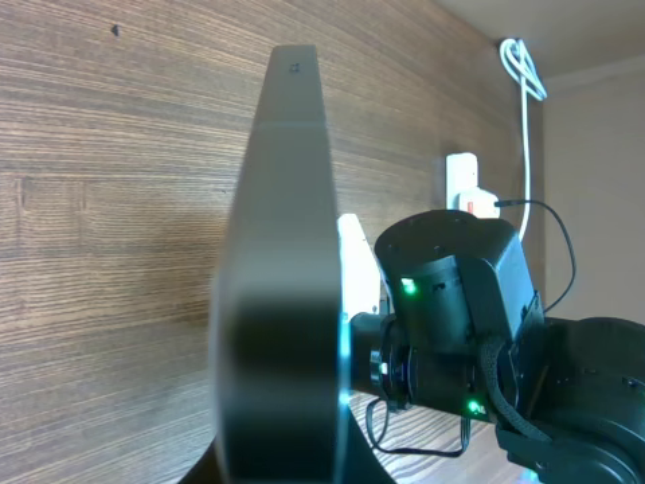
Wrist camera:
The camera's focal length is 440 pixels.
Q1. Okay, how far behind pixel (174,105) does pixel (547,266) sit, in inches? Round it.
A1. 24 inches.

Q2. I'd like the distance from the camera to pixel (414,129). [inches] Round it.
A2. 23 inches.

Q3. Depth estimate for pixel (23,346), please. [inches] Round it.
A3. 10 inches.

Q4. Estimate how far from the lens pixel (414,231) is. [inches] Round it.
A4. 10 inches.

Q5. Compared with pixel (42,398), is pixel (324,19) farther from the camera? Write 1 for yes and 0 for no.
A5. 1

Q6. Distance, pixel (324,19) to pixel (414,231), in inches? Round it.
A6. 12 inches.

